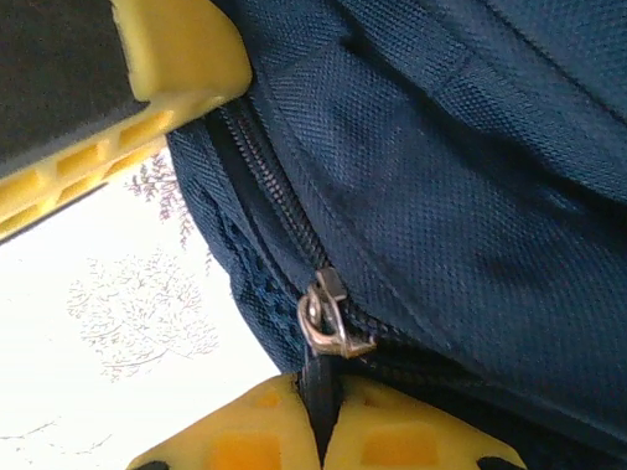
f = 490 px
Q: Now find how far the zipper track at (263, 176) is from the silver zipper slider at (331, 319). Measure in centimeters. A rough figure will do.
A: 3 cm
Q: Now find how far the surface at (169, 373) is from the surface at (156, 215). Measure in centimeters. A rough figure will do.
A: 6 cm
Q: Now find how far the surface at (197, 145) is from the surface at (25, 223). Measure in centimeters. A rough figure will do.
A: 4 cm
Q: Now find how far the surface at (79, 171) is from the surface at (330, 459). Measure in centimeters. A rough figure will do.
A: 6 cm
Q: How far back from the lens is the zipper track at (263, 176) (centimeters)? A rough figure will do.
A: 11 cm
Q: Can you tell how far the silver zipper slider at (331, 319) is from the camera (centimeters)? A rough figure will do.
A: 9 cm
Q: Check whether the distance from the camera to the surface at (452, 336) is below 10 cm. Yes or no?
A: yes
